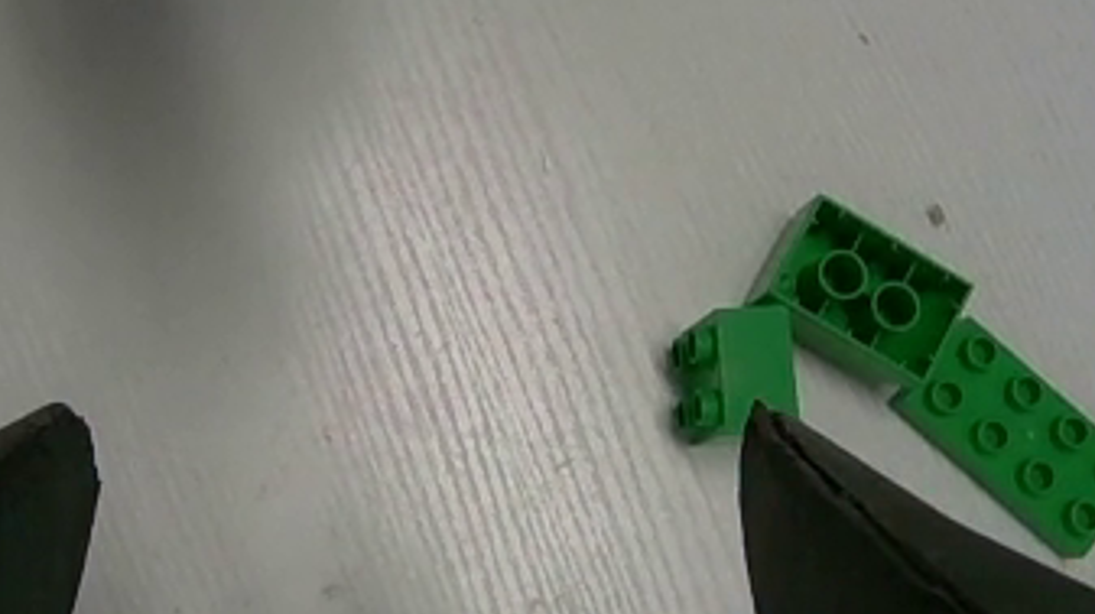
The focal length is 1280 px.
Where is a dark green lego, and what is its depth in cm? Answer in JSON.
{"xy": [982, 407], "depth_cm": 34.1}
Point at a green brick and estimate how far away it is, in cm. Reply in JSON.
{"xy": [869, 303], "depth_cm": 33.2}
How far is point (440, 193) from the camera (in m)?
0.349
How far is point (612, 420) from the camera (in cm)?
34.1
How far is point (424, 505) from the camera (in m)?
0.331
